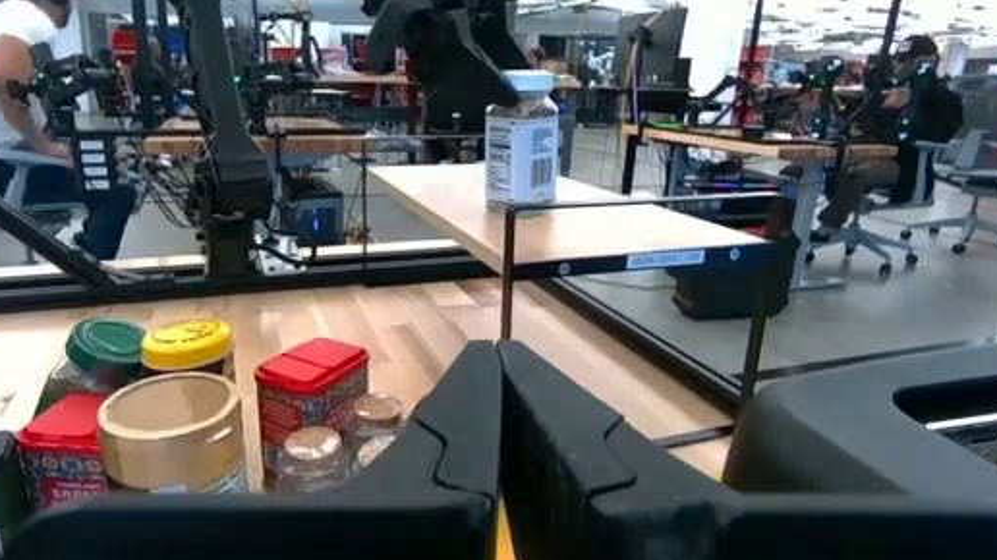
To group a napkin with the green lid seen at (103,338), which side of the photo, left or right, should it be placed on?
(A) left
(B) right
A

If the green lid slid into the white-lidded jar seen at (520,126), which way would the white-lidded jar get knocked from the camera's view, left or right?
(A) left
(B) right
B

Suppose the image is mirrored top-to-bottom; is the white-lidded jar then positioned lower in it than the green lid?
(A) no
(B) yes
B

